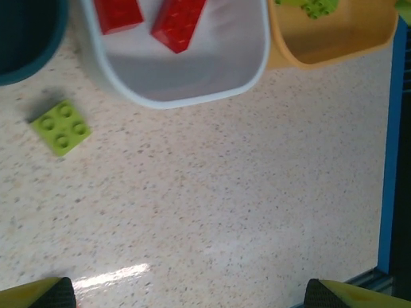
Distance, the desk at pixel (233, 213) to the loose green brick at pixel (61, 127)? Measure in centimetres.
about 21 centimetres
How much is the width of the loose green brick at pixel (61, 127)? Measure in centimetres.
about 3 centimetres
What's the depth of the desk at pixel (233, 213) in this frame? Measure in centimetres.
about 36 centimetres
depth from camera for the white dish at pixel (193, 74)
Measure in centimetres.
about 31 centimetres
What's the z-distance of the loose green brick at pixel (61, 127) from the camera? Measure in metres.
about 0.23 metres
